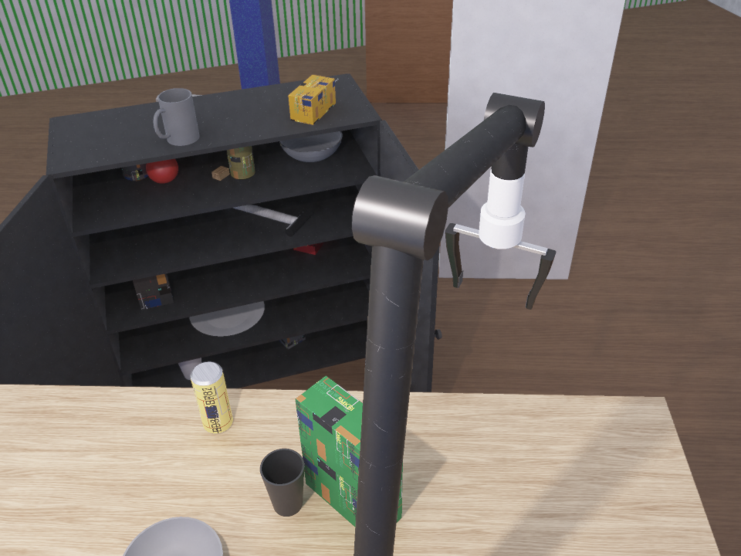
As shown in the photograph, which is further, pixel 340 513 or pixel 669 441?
pixel 669 441

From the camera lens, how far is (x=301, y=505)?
114.7 centimetres

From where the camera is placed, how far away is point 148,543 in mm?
1086

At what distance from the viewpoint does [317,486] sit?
115.5 cm

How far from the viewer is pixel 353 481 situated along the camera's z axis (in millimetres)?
1045

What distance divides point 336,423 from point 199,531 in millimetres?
290

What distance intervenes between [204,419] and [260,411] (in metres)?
0.106

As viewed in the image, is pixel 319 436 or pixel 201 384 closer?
pixel 319 436

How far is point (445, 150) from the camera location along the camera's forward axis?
0.646 metres

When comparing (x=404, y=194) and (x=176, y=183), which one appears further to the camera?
(x=176, y=183)

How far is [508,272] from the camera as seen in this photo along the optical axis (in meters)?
2.640

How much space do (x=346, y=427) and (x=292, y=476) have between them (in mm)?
202

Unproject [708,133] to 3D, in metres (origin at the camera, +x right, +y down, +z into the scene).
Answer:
(1.627, -0.696, 3.470)

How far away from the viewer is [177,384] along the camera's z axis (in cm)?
227.8

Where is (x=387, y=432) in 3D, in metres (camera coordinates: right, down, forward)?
(0.015, 0.136, 0.633)

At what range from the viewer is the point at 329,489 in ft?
3.688

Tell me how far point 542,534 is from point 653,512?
0.606 feet
